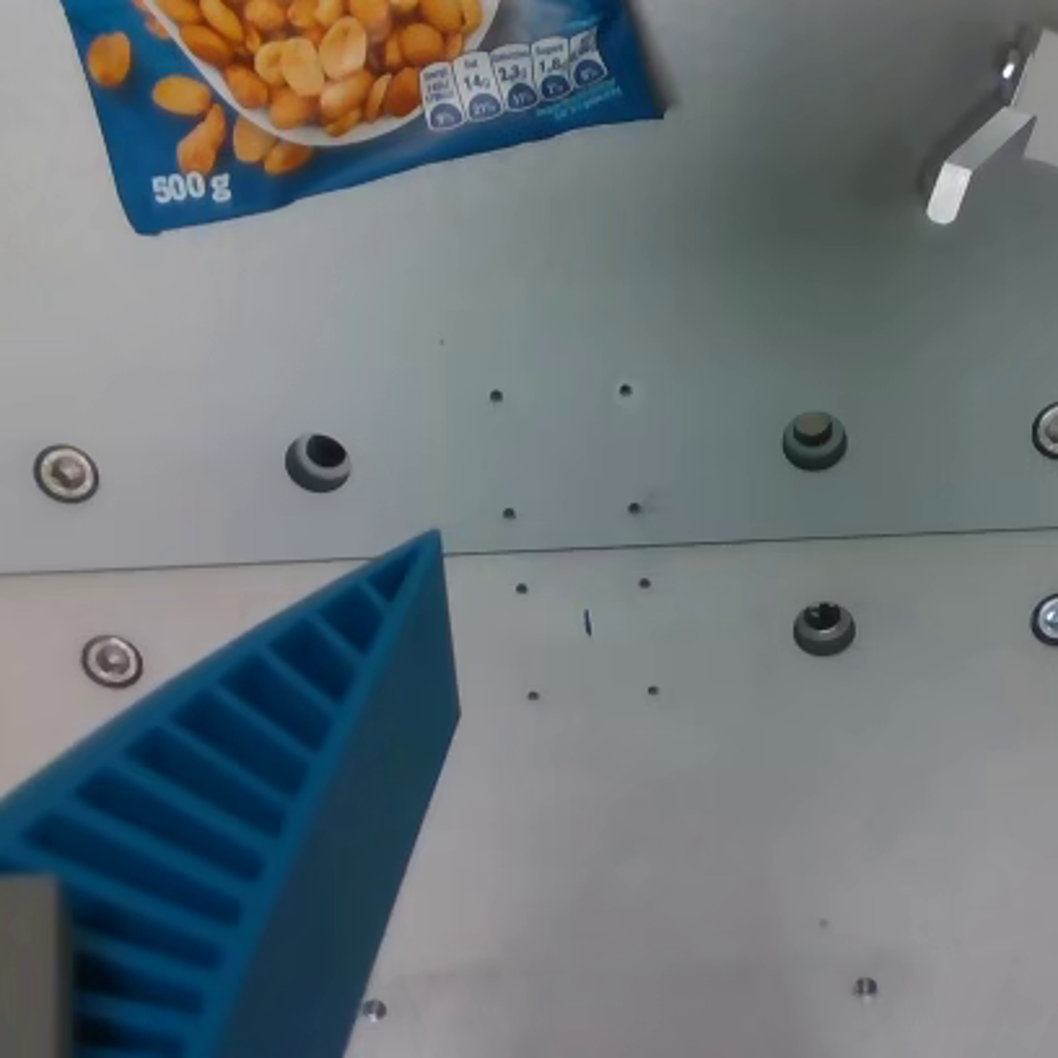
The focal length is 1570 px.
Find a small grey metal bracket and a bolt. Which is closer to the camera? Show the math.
Small grey metal bracket: pixel (1025, 120), depth ≈ 39.7 cm
Bolt: pixel (815, 434), depth ≈ 45.3 cm
Compare the depths: 39.7 < 45.3
Answer: small grey metal bracket
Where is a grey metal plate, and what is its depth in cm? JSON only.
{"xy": [763, 281], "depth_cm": 43.3}
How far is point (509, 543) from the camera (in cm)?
46.6
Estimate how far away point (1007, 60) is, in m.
0.408
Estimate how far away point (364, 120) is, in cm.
39.7
